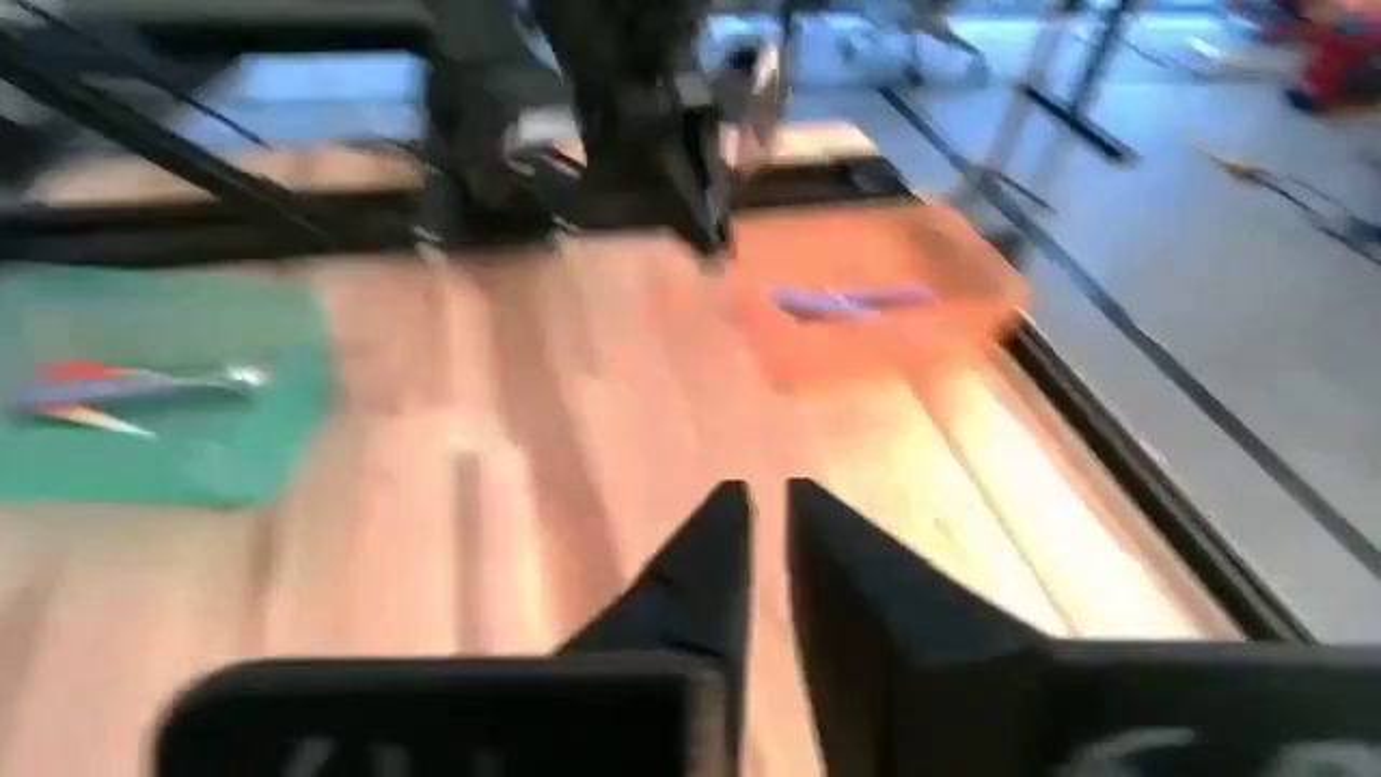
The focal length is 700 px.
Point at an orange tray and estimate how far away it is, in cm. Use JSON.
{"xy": [842, 247], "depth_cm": 55.5}
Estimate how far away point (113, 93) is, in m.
0.448
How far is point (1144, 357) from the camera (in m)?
1.913
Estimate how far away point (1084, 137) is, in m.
2.890
